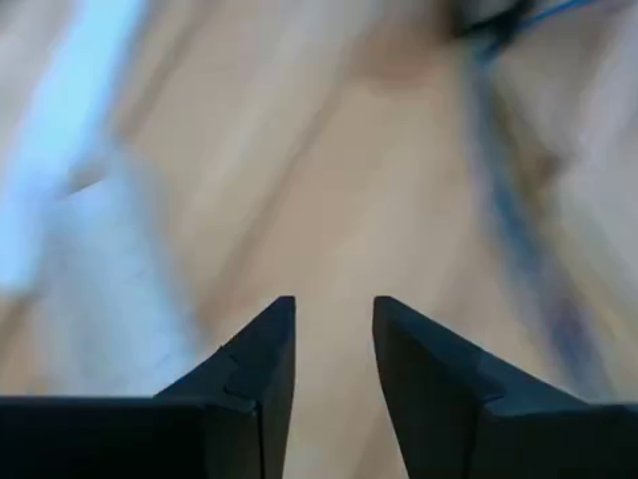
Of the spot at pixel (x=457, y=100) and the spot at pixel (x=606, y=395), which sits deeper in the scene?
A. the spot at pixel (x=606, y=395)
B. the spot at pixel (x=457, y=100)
B.

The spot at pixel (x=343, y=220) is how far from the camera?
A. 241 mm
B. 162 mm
A.

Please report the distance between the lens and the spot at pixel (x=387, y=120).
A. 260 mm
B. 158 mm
A.

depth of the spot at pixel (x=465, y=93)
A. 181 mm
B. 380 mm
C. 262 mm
C.

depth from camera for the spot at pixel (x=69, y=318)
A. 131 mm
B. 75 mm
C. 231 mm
C.

